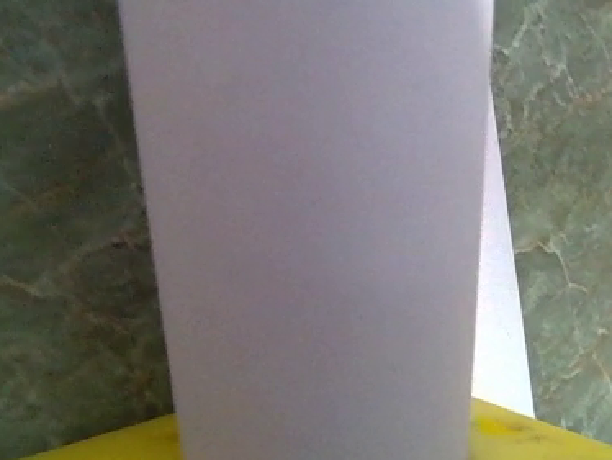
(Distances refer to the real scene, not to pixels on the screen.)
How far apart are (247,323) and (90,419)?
0.043 meters

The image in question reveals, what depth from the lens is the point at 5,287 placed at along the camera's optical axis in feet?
0.246

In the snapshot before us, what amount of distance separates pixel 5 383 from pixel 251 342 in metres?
0.040

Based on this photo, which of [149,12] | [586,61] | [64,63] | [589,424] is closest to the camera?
[149,12]

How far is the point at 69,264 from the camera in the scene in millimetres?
79

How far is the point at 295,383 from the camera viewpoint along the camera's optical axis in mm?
53

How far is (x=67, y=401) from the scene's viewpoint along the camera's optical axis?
8.2cm

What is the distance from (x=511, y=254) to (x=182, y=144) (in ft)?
0.312

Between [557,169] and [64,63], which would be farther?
[557,169]

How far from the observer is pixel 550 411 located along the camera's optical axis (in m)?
0.147

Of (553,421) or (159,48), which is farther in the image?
(553,421)

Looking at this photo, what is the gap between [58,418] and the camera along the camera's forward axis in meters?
0.081

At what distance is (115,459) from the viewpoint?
0.076 metres

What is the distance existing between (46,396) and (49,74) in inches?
1.53

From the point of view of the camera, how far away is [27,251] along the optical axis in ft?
0.248

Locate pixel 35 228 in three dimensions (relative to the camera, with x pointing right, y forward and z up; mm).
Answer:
(-32, 76, 0)

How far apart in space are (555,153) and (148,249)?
8.8 cm

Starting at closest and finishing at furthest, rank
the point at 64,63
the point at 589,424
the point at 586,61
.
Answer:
the point at 64,63 < the point at 586,61 < the point at 589,424

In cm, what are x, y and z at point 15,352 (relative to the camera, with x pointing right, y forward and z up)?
(-3.4, 7.7, -1.4)

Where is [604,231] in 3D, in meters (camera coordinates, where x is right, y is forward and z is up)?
(0.069, 0.148, 0.000)

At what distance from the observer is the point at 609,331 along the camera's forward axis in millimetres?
157

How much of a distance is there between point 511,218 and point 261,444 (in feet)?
0.283
